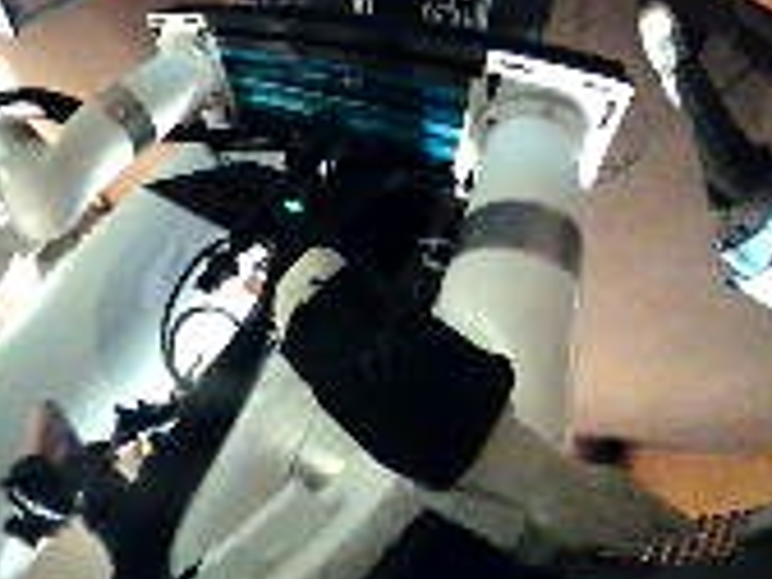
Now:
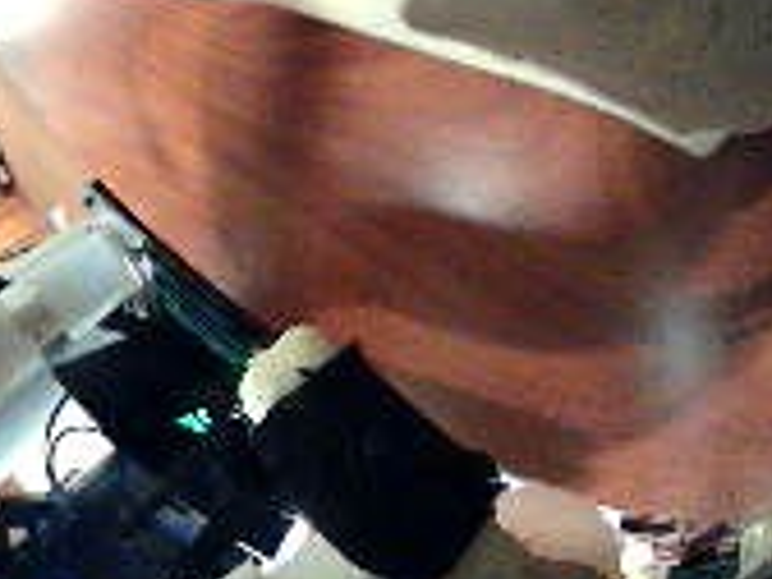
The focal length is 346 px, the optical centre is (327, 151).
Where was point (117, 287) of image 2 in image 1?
[192, 78]
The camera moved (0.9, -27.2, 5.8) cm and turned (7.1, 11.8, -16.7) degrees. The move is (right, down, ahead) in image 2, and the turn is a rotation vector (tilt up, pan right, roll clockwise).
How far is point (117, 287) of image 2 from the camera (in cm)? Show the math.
In image 1: (192, 78)
Lens distortion: too large to triangulate
Depth by eye ≈ 35.8 cm
